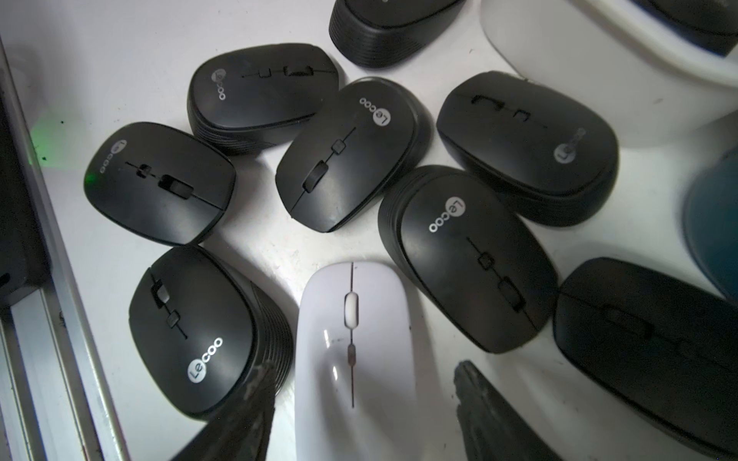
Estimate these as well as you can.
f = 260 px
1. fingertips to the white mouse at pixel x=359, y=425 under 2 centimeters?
no
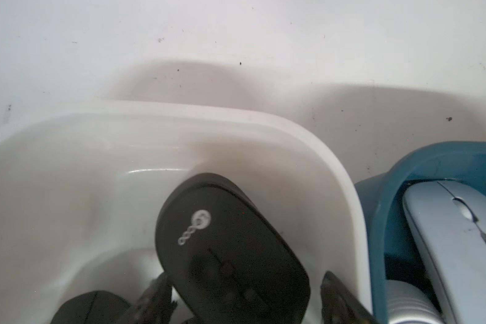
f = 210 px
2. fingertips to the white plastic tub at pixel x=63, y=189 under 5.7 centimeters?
no
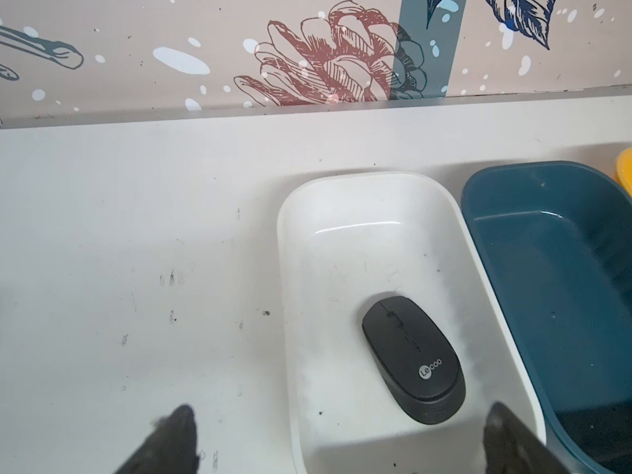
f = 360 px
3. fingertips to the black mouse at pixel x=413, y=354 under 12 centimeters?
no
